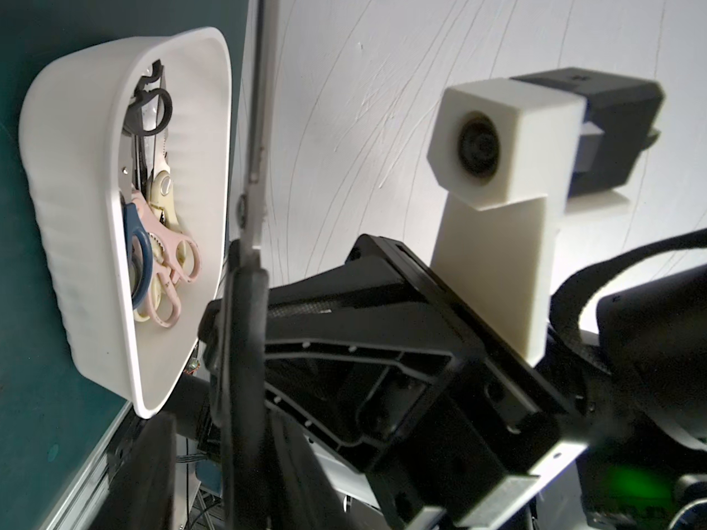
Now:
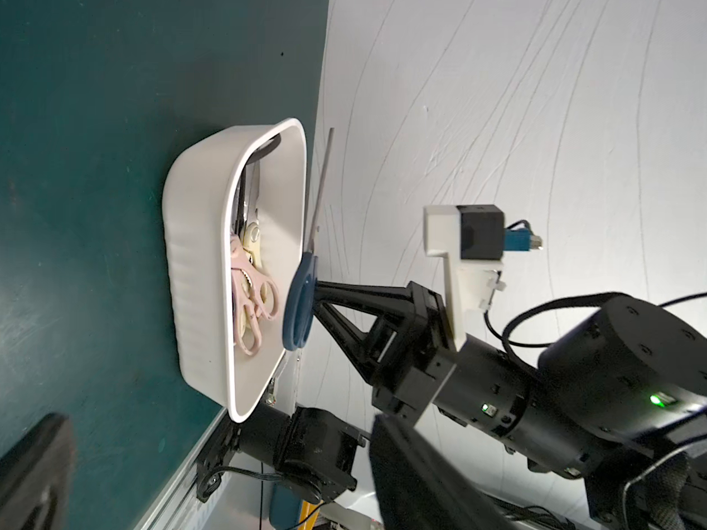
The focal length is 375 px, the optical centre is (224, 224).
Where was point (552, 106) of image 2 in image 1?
[484, 47]
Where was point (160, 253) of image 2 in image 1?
[26, 213]
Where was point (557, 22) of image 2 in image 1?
out of view
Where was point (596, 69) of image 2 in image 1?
[528, 9]
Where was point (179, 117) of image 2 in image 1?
[41, 8]
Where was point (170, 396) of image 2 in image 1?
[62, 393]
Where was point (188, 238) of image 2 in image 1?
[60, 191]
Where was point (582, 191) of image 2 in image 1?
hidden
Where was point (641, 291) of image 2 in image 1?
hidden
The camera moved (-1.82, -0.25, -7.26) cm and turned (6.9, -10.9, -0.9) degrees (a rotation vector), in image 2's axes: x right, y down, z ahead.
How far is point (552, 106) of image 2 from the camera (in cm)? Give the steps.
In image 1: (484, 47)
Lens distortion: small, but non-square pixels can throw off triangulation
Estimated depth: about 50.3 cm
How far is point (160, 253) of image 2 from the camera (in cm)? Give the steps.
In image 1: (26, 213)
Lens distortion: small
With the camera's turn undone = (26, 213) rotated by (-6.9, 10.9, 0.9) degrees = (109, 255)
Shift in x = 109 - 160 = -51 px
Pixels from centre = 109 - 224 = -115 px
Depth = (focal length * move right - pixels from centre * move ahead) / shift = (375 * (-1.82) - (-115) * (-7.26)) / (-51) = (-682.5 - 834.9) / (-51) = -1517.4 / (-51) = 29.8 cm
